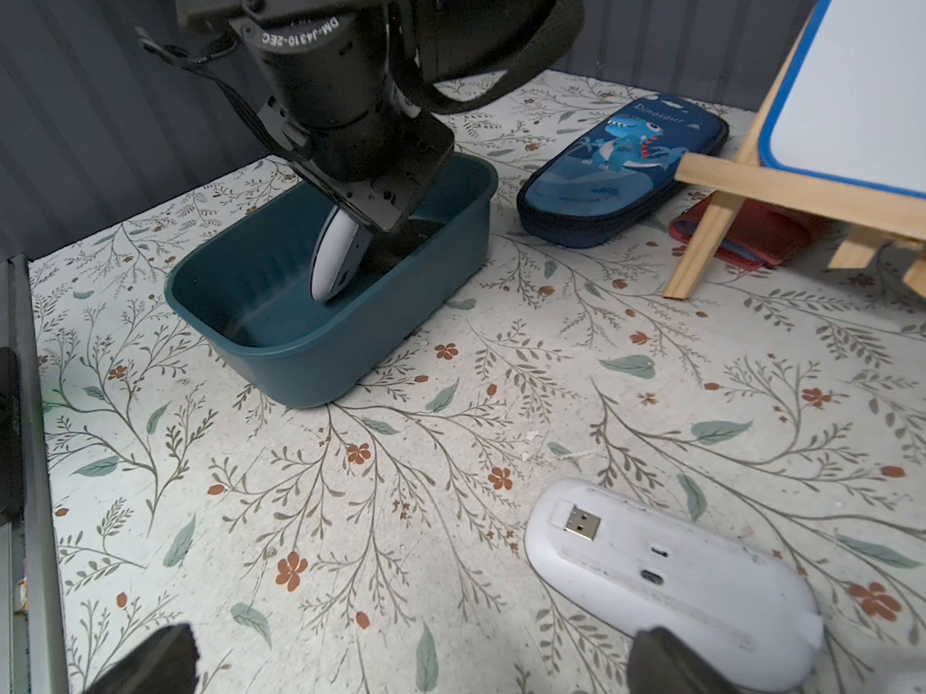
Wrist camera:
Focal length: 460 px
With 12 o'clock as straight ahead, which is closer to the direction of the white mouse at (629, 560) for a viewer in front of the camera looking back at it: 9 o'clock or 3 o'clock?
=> 9 o'clock
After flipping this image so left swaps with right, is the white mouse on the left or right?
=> Left
